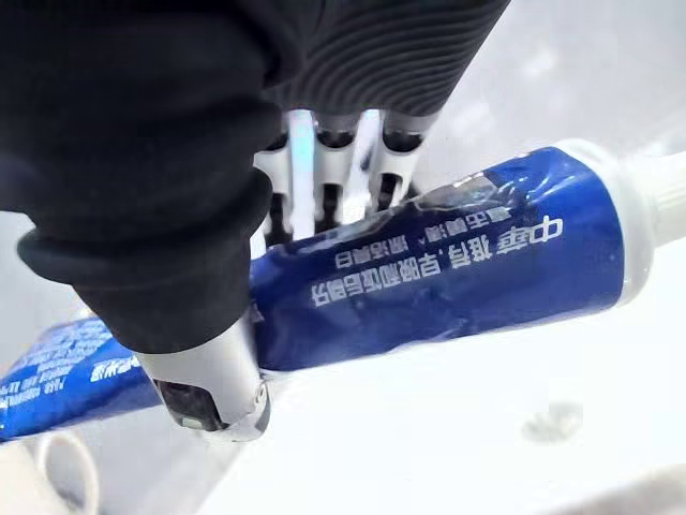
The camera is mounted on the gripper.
Question: Please report how much more distance separates the camera from pixel (431, 328) than from pixel (207, 284). Reply in plain English.
Answer: Depth difference is 2.8 cm.

Question: For this image, determine the depth of pixel (336, 256). Reply in plain English.
Answer: About 9.5 cm.

Question: I'm trying to figure out if pixel (550, 164) or pixel (84, 382) is closer to the camera. Which? Reply in plain English.
Answer: Pixel (550, 164), I think.

Question: the depth at pixel (451, 397)? Reply in plain English.
Answer: About 37.6 cm.

Question: What's the depth of pixel (597, 293) in this frame? Reply in plain English.
Answer: It's roughly 8.2 cm from the lens.

Question: How much distance lies between pixel (597, 293) and pixel (336, 256), point to point? Reply in plain English.
Answer: Close to 6.8 cm.

Question: How far is pixel (451, 397) away from pixel (431, 328)? Reply in plain English.
Answer: About 33.4 cm.

Question: Estimate the real-world distance between pixel (207, 284) and pixel (550, 164). Reply in plain English.
Answer: Approximately 9.1 cm.

